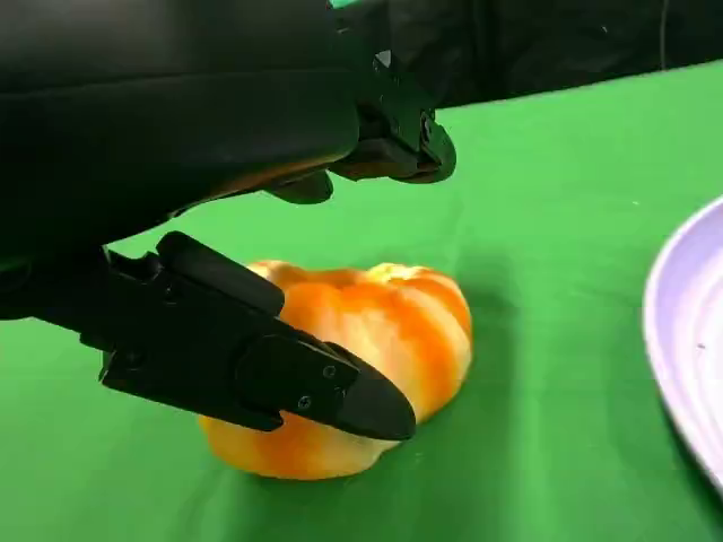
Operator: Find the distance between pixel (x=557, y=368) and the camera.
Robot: Estimated at 15.8 cm.
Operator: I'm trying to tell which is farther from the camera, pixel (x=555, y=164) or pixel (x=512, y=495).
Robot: Pixel (x=555, y=164) is farther.
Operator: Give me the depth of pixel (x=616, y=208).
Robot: Roughly 23.1 cm.
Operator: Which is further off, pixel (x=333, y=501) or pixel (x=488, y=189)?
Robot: pixel (x=488, y=189)
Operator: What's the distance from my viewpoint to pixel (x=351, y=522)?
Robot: Looks like 13.2 cm.
